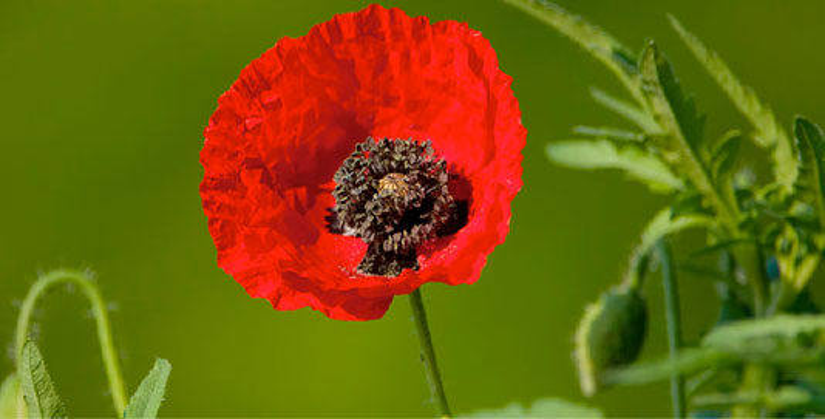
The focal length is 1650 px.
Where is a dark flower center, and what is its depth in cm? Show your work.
Position in the image: (393, 203)
Edges: (387, 275), (399, 139)
Span in pixels = √((399 − 387)² + (275 − 139)²) = 137 px
Actual span ≈ 2.5 cm
Distance from the camera = focal length × actual span ÷ span in pixels = 1650 × 2.5 ÷ 137 = 30.1 cm
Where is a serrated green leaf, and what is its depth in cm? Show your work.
Position in the image: (679, 129)
Edges: (645, 48), (726, 223)
Span in pixels = √((726 − 645)² + (223 − 48)²) = 193 px
Actual span ≈ 3.5 cm
Distance from the camera = focal length × actual span ÷ span in pixels = 1650 × 3.5 ÷ 193 = 29.9 cm
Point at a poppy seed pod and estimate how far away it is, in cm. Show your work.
Position in the image: (609, 334)
Edges: (581, 390), (634, 289)
Span in pixels = √((634 − 581)² + (390 − 289)²) = 114 px
Actual span ≈ 2.2 cm
Distance from the camera = focal length × actual span ÷ span in pixels = 1650 × 2.2 ÷ 114 = 31.8 cm
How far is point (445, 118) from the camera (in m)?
0.30
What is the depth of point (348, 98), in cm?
30.3
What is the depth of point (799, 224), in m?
0.30
